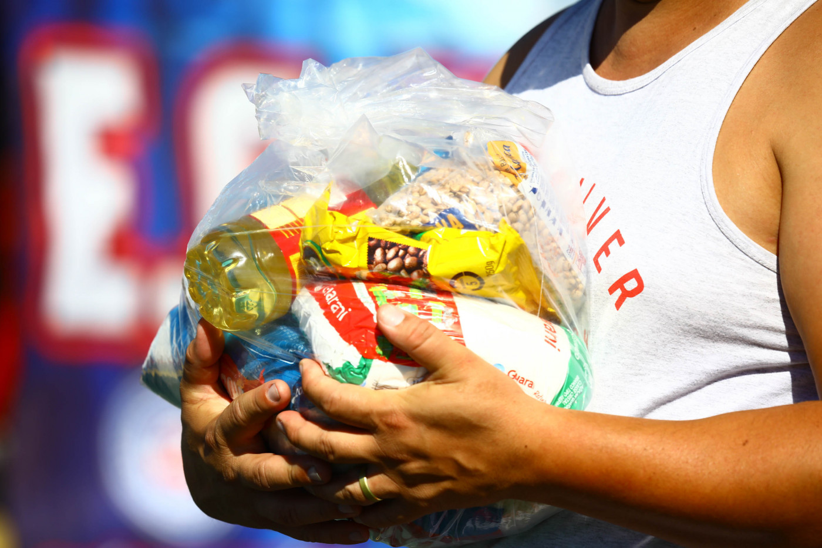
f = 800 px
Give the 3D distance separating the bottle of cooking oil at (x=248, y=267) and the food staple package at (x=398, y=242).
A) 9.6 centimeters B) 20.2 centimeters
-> A
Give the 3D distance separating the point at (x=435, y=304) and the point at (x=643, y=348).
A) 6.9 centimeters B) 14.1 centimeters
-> B
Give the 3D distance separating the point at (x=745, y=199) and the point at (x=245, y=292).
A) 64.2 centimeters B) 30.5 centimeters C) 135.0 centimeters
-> B
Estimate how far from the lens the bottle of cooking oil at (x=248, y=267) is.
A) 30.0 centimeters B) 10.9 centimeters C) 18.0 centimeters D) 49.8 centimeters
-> D
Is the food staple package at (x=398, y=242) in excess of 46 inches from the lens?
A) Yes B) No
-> B
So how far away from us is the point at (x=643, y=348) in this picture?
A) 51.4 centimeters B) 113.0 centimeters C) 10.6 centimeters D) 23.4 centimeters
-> A
